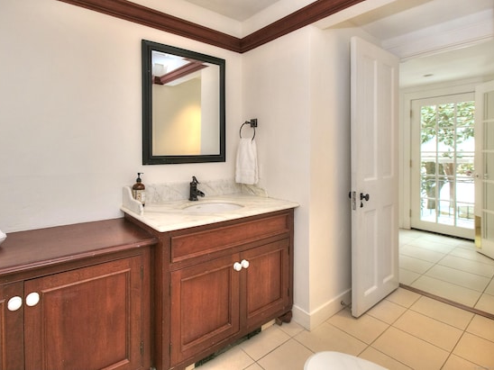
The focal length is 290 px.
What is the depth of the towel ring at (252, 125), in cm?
243.8
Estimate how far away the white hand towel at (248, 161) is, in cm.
234.0
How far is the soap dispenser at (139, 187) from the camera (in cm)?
188.6
